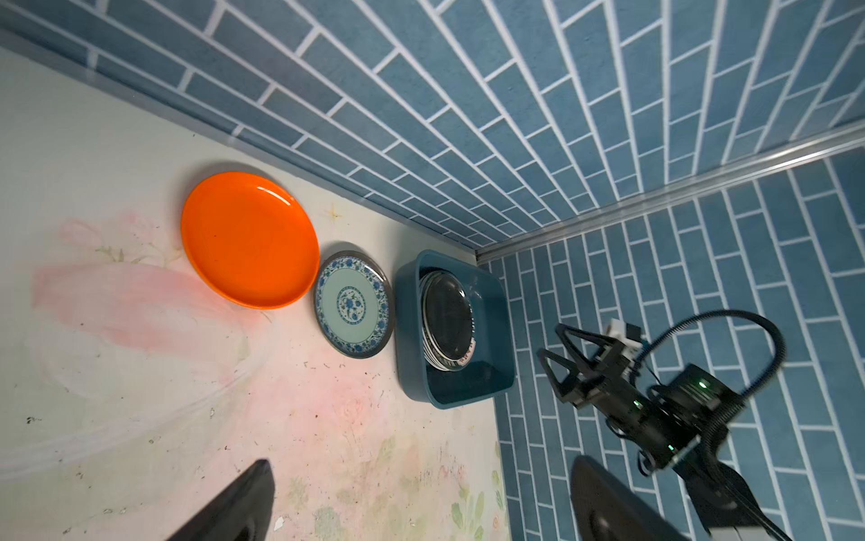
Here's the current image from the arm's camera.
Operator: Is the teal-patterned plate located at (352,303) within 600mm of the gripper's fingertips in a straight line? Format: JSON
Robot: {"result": true}
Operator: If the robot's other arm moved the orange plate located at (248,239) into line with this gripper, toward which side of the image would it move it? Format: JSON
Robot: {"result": "right"}
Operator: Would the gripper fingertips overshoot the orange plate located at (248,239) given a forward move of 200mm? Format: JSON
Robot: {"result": false}
